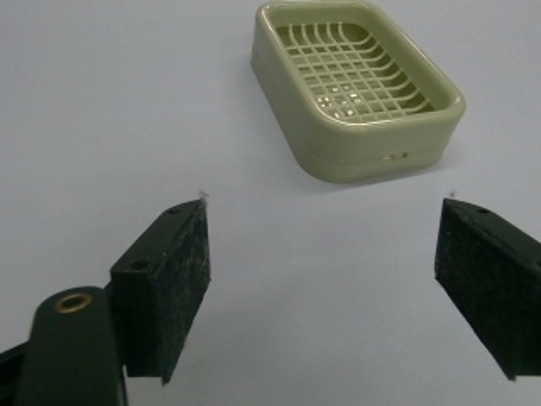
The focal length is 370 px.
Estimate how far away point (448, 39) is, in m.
0.287
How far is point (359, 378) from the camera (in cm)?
12.6
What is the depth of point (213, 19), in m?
0.265
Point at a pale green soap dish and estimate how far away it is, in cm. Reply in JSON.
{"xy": [369, 105], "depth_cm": 19.7}
